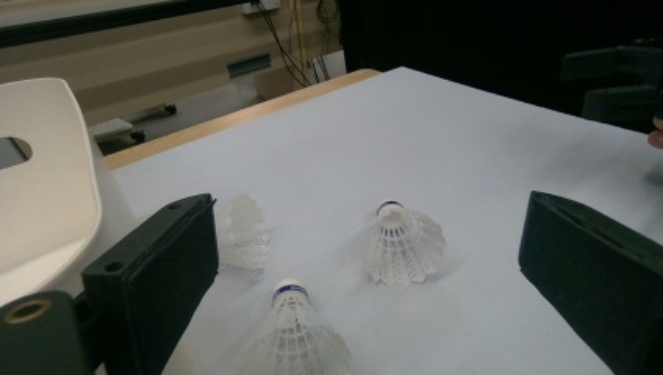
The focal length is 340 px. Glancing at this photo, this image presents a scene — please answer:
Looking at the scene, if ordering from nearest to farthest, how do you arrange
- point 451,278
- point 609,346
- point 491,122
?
1. point 609,346
2. point 451,278
3. point 491,122

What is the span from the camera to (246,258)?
294mm

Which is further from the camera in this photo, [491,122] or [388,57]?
[388,57]

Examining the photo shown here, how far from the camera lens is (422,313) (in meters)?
0.24

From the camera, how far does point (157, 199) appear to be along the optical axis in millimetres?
376

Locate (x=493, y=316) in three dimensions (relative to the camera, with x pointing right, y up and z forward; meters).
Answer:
(0.112, -0.090, 0.234)

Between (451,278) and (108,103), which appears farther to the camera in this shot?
(108,103)

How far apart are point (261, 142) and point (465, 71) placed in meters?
1.03

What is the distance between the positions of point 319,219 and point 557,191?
0.24m

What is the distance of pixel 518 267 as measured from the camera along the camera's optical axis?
0.868 ft

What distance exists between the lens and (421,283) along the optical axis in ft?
0.86

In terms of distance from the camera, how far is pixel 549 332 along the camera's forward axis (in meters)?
0.22

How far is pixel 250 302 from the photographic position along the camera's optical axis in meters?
0.26

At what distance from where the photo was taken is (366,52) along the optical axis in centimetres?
145.3

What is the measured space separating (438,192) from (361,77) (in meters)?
0.41

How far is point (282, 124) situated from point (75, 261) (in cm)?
42.6

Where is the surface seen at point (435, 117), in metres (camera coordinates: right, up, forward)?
(0.145, 0.098, 0.475)

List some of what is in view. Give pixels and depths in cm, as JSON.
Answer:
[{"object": "shuttlecocks", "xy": [401, 242], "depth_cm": 29.3}]
